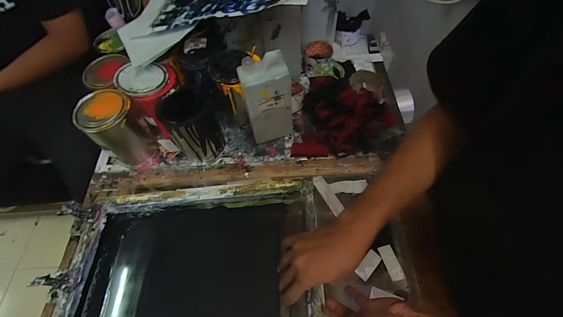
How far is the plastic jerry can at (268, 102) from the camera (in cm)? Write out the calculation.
Opposite edges: (248, 56), (269, 141)
Actual size ≈ 18.4 cm
Apparent size = √((269 - 248)² + (141 - 56)²) = 88 px
Focal length ≈ 270 px
Depth = focal length × actual size / apparent size = 270 × 18.4 / 88 = 56.5 cm
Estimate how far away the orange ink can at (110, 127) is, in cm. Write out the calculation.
Opposite edges: (83, 96), (154, 154)
Actual size ≈ 20.4 cm
Apparent size = √((154 - 83)² + (154 - 96)²) = 92 px
Depth = focal length × actual size / apparent size = 270 × 20.4 / 92 = 59.9 cm
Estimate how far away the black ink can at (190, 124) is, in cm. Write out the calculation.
Opposite edges: (171, 92), (217, 157)
Actual size ≈ 17.6 cm
Apparent size = √((217 - 171)² + (157 - 92)²) = 80 px
Depth = focal length × actual size / apparent size = 270 × 17.6 / 80 = 59.4 cm
